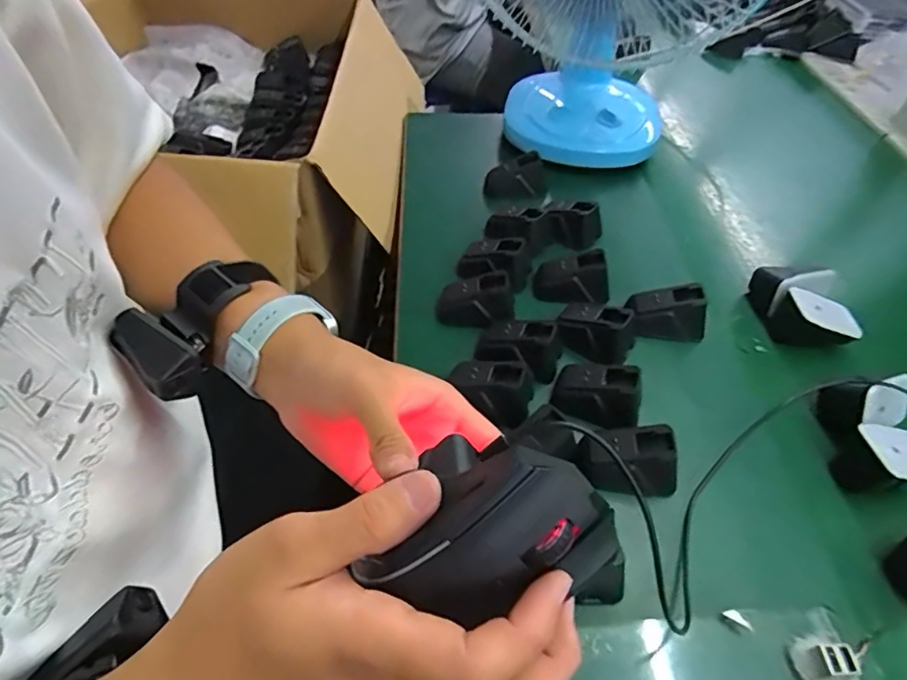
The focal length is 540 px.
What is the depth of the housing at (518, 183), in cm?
62.9
